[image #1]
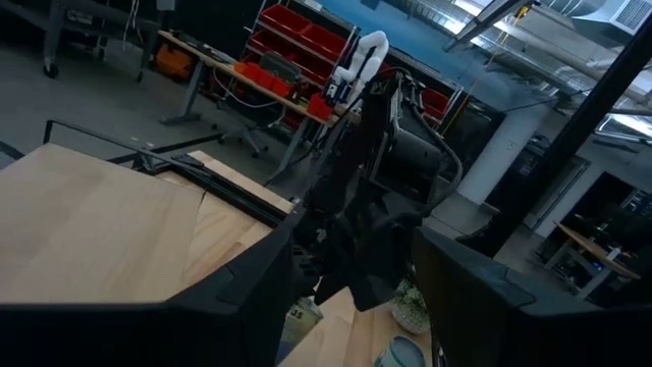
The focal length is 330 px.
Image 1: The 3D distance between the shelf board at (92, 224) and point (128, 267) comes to 0.2 feet.
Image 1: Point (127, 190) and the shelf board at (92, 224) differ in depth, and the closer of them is the shelf board at (92, 224).
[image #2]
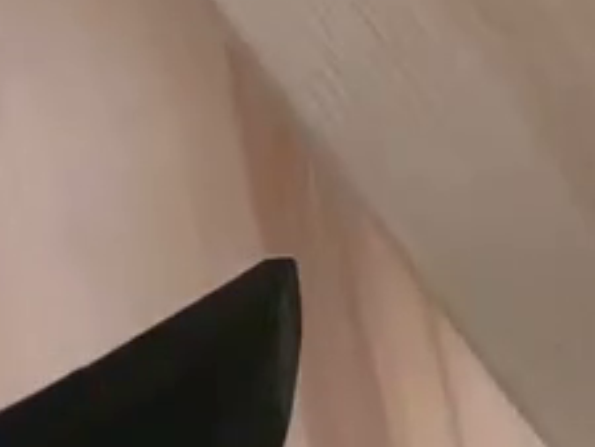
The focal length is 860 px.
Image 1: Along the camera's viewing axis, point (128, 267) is 1.0 feet out.
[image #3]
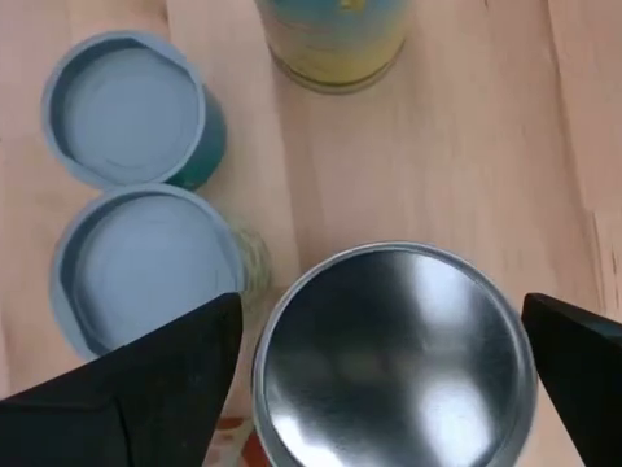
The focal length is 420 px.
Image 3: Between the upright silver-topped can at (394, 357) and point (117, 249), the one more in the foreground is the upright silver-topped can at (394, 357).
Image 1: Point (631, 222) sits 15.8 feet from the camera.
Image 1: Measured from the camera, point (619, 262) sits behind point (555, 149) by 11.2 feet.
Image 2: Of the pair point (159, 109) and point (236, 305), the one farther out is point (159, 109).
